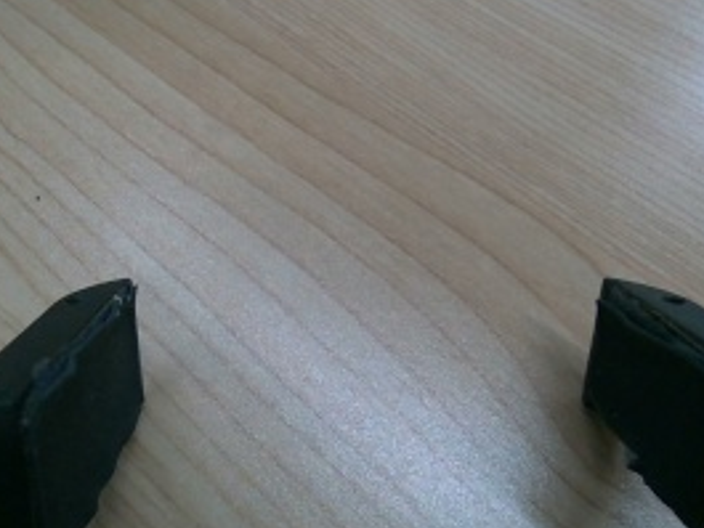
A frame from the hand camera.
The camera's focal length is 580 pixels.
### Which of these is closer to the viewer: the spot at pixel (126, 348) or the spot at pixel (11, 287)?
The spot at pixel (126, 348)

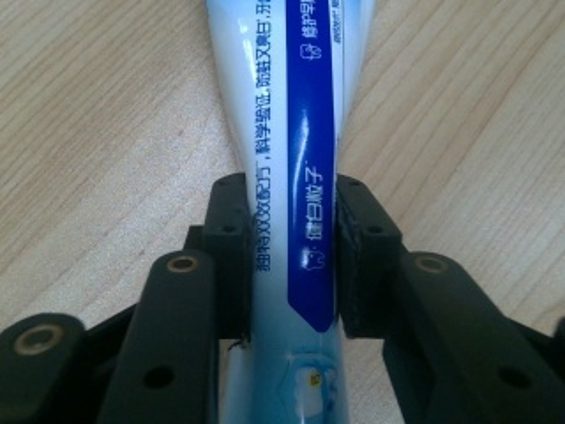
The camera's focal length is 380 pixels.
### Which of these is closer to the viewer: the spot at pixel (177, 87) or the spot at pixel (244, 387)?
The spot at pixel (244, 387)

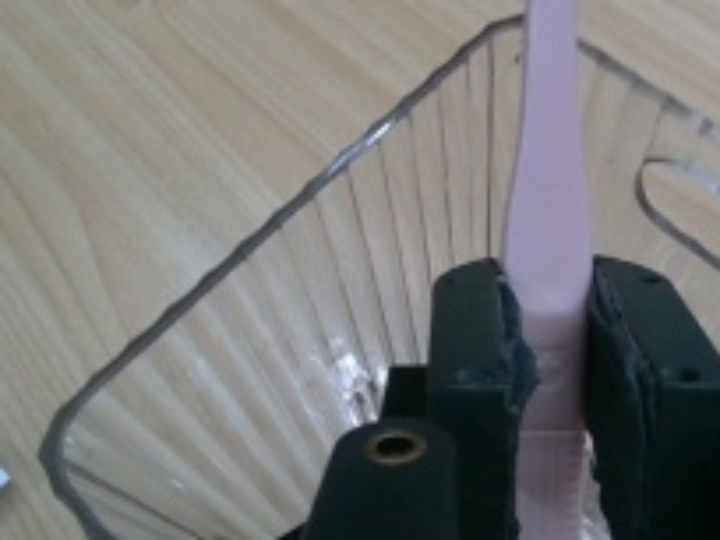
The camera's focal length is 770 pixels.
### Which of these is closer to the viewer: the spot at pixel (654, 44) or the spot at pixel (559, 284)?
The spot at pixel (559, 284)

